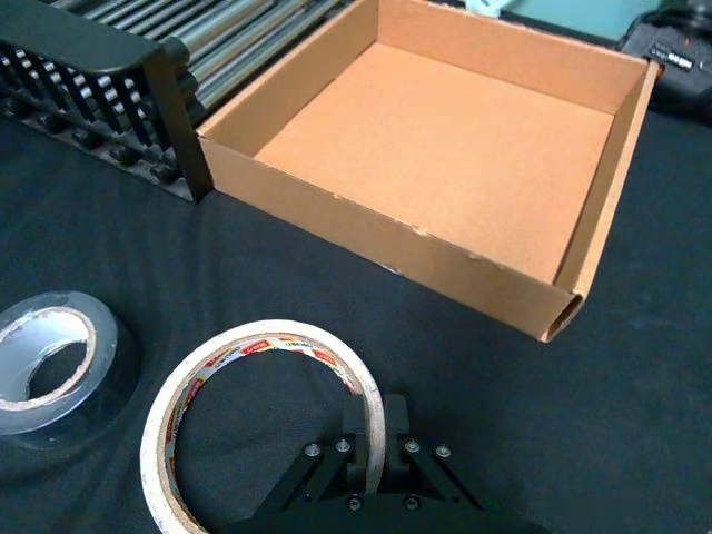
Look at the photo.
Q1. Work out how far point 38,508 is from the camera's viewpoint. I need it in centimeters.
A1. 15.9

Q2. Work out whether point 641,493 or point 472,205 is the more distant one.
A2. point 472,205

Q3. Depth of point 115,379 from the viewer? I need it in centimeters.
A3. 17.1

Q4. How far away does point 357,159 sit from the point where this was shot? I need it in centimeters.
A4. 26.9

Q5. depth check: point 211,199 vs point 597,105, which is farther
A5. point 597,105

